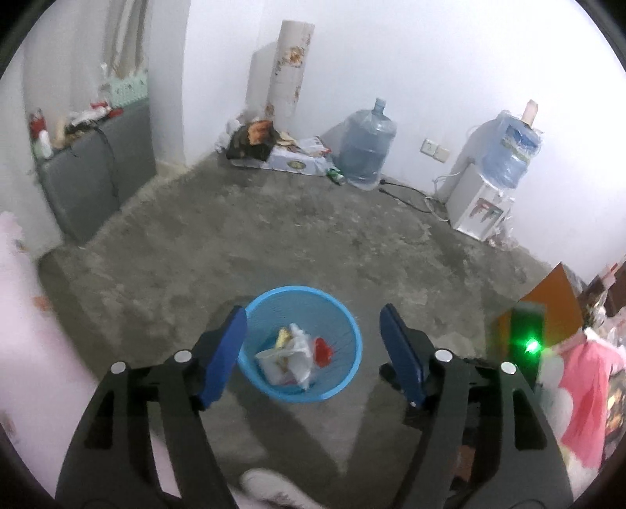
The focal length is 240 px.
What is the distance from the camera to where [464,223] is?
1.189m

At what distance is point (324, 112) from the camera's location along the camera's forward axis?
3.931ft

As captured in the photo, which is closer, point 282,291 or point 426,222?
point 282,291

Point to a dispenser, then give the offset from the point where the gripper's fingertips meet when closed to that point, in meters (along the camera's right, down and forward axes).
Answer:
[481,203], offset (0.907, -0.284, 0.927)

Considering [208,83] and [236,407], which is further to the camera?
[208,83]

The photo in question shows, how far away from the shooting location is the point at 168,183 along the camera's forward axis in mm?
989

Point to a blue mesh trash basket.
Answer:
(344, 320)

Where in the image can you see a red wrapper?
(322, 350)

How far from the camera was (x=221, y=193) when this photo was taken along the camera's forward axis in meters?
1.008

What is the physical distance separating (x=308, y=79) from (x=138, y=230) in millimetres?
1124

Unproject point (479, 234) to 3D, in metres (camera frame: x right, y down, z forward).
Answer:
(0.992, -0.089, 1.204)

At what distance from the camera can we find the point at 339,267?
2.853ft

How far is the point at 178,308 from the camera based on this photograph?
63.1 centimetres

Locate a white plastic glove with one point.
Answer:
[299,352]

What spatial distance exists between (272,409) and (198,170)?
1.125 m

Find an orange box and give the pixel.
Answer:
(555, 300)

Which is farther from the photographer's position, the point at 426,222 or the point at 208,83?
the point at 426,222

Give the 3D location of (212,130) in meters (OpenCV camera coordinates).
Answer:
(-0.574, -0.668, 1.153)

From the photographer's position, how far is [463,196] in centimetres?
116.7

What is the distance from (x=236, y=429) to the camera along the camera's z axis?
453 mm

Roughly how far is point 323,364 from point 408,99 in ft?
4.226

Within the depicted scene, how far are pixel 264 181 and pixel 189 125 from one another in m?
0.496
